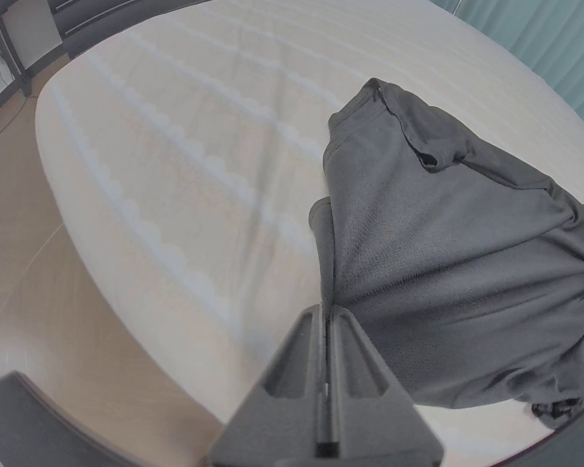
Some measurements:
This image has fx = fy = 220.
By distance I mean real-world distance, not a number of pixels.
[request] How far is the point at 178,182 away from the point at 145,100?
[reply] 12.8 centimeters
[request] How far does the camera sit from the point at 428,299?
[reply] 14.7 centimeters
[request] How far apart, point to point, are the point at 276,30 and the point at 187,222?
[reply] 34.4 centimeters
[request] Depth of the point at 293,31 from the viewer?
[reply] 28.3 centimeters
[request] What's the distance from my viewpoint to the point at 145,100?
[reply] 20.5 centimeters
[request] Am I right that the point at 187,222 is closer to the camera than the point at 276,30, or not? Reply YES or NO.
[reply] YES
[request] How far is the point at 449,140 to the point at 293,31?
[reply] 31.1 centimeters
